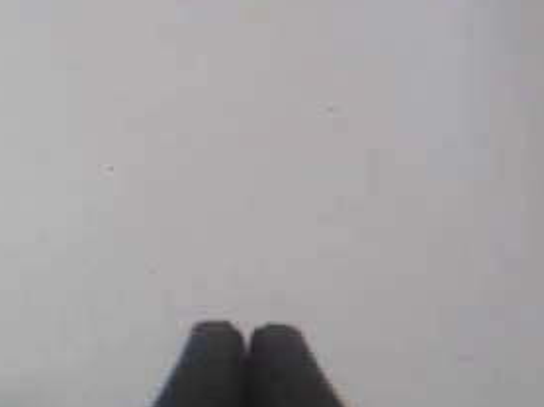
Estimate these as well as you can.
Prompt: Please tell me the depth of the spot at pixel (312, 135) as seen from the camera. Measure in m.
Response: It's 0.432 meters away.

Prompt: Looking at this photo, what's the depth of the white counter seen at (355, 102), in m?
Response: 0.446 meters from the camera.

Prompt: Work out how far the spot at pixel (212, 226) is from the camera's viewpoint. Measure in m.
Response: Looks like 0.395 meters.

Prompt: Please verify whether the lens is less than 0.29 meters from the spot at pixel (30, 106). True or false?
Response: false

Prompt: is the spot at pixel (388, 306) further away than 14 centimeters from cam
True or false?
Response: true

